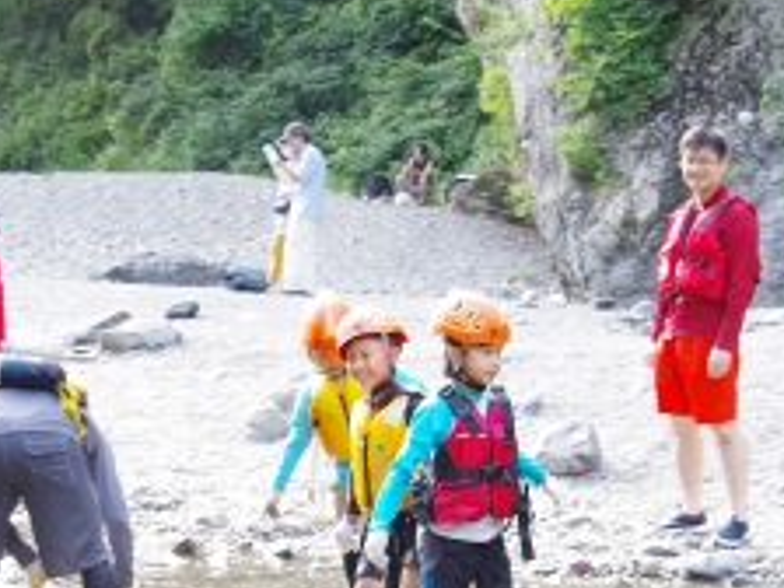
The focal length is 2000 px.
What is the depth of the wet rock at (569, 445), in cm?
1062.5
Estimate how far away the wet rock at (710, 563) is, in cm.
892.2
